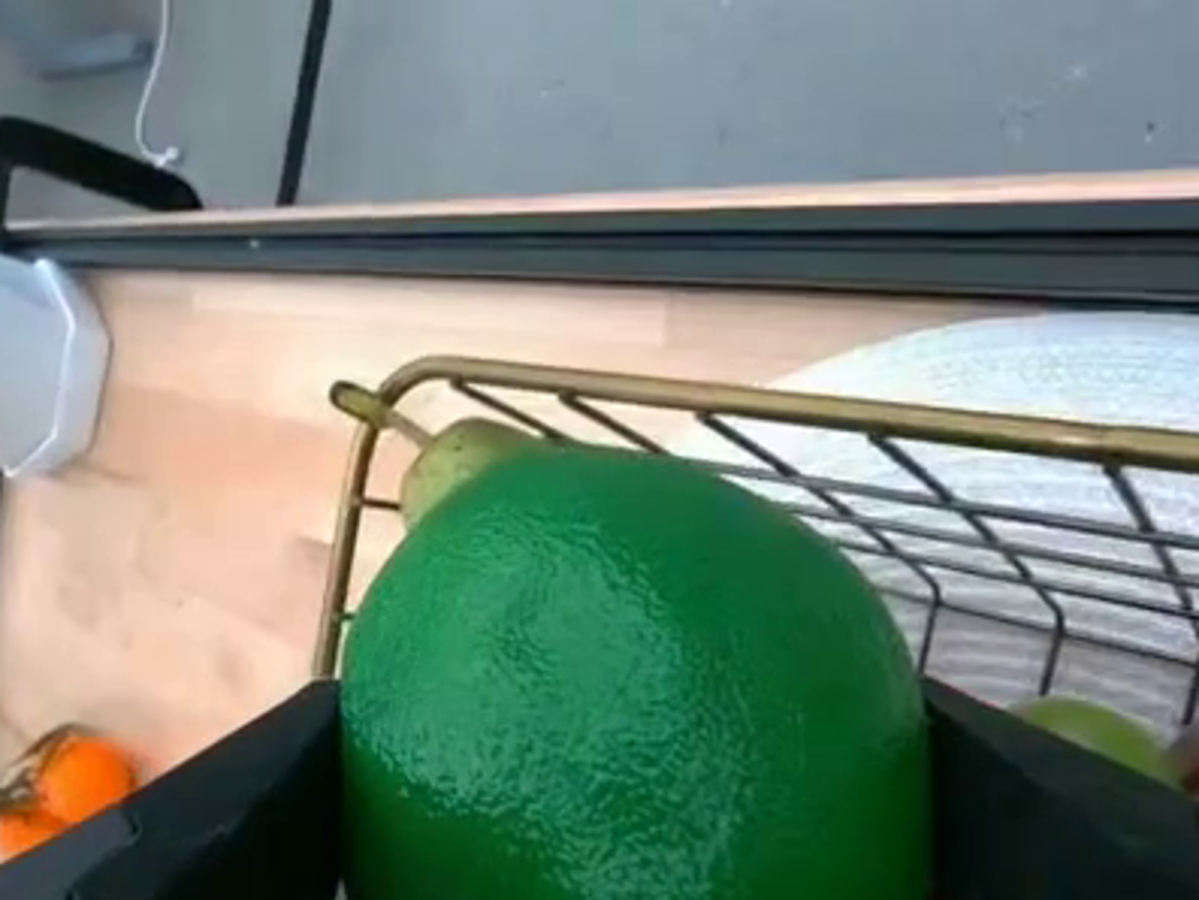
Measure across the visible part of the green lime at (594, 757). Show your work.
Real size ≈ 5.3 cm
Edges: (341, 747), (930, 772)
Size in the image = √((930 - 341)² + (772 - 747)²) = 590 px
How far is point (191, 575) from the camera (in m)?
0.488
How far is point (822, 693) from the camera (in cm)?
8.2
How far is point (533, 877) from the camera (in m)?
0.078
